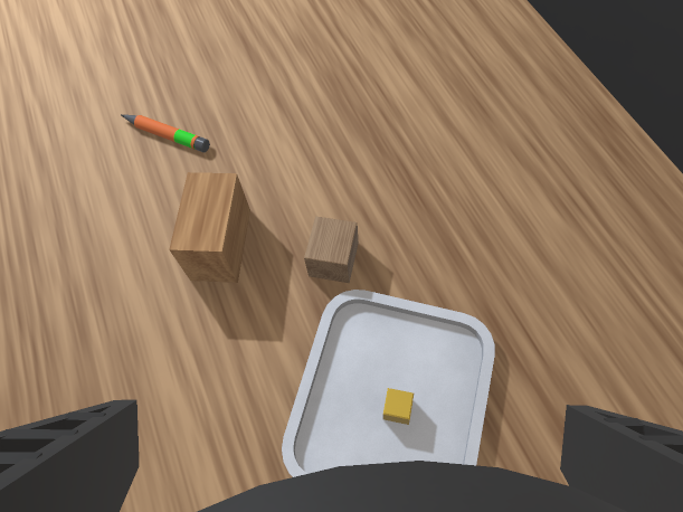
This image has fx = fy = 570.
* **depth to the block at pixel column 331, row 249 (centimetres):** 43.8
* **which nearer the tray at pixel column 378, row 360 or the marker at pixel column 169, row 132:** tray
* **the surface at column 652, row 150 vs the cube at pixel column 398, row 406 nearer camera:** cube at pixel column 398, row 406
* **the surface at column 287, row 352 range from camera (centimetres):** 43.6
